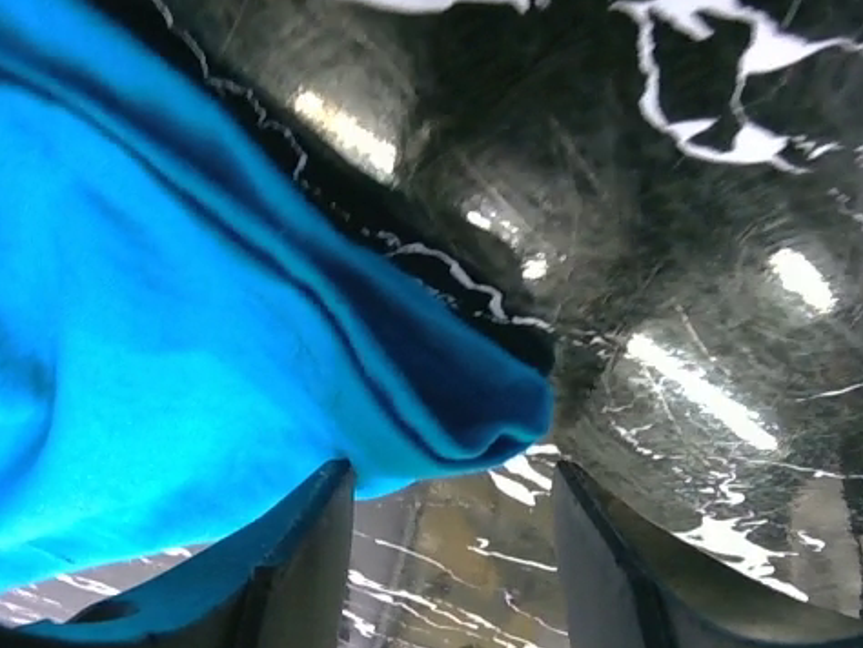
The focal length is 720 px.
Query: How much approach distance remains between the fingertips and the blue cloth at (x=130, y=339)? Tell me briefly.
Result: Roughly 0.5 in.
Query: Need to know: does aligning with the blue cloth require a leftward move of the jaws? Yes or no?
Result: yes
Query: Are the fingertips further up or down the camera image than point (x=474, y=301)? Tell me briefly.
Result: In the camera image, the fingertips appear further down.
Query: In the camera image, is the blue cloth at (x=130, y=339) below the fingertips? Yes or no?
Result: No.
